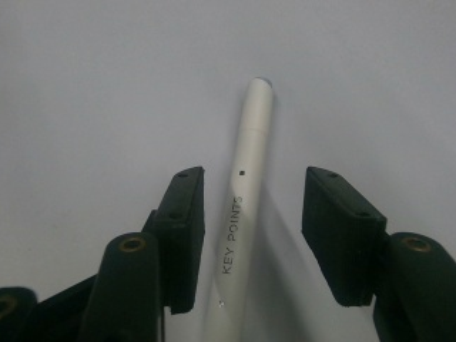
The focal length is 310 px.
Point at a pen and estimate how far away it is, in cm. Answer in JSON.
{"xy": [250, 164], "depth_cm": 12.8}
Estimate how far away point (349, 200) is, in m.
0.077
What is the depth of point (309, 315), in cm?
11.3
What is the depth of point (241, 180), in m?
0.126
